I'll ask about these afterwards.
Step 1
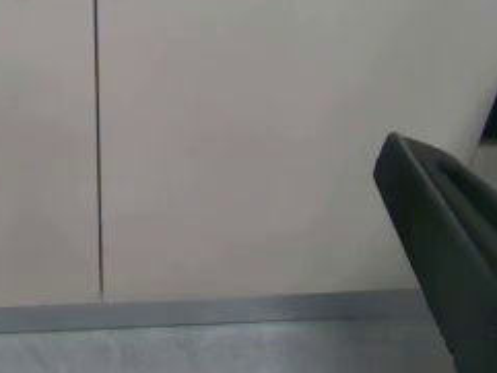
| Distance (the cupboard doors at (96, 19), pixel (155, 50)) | 6.5 centimeters. |
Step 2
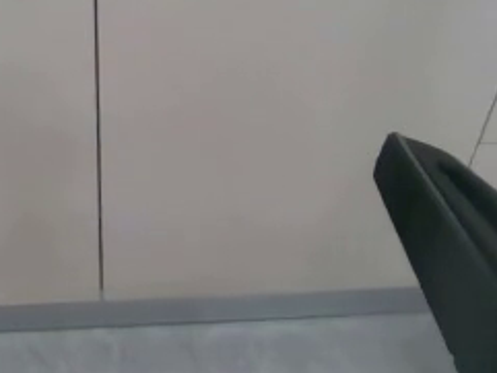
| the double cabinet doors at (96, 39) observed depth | 61.2 centimeters. |
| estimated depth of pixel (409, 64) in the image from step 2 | 71.3 centimeters. |
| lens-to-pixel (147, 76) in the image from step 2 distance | 65.0 centimeters. |
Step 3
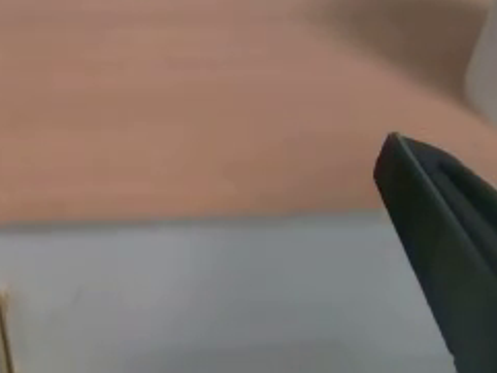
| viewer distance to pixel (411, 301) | 51.2 centimeters. |
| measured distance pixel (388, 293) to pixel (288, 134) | 13.4 centimeters. |
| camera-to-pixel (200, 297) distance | 46.2 centimeters. |
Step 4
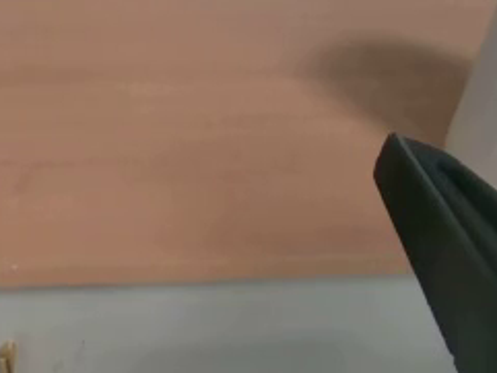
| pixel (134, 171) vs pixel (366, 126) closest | Pixel (134, 171). |
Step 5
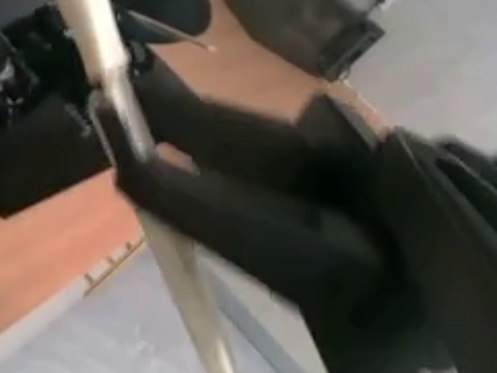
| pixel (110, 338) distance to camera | 190.9 centimeters. |
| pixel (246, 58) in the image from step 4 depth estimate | 67.6 centimeters. |
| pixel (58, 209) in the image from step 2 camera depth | 72.9 centimeters. |
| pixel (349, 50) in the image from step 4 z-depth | 71.6 centimeters. |
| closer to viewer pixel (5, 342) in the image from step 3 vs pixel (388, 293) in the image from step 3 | Pixel (5, 342) in the image from step 3. |
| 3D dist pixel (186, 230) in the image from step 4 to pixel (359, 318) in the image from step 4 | 13.9 centimeters. |
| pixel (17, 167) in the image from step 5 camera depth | 74.3 centimeters. |
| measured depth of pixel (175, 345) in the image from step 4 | 48.3 centimeters. |
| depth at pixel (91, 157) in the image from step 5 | 89.1 centimeters. |
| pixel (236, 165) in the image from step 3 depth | 43.2 centimeters. |
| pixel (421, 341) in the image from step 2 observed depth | 99.8 centimeters. |
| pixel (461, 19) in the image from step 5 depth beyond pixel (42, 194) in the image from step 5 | 92.2 centimeters. |
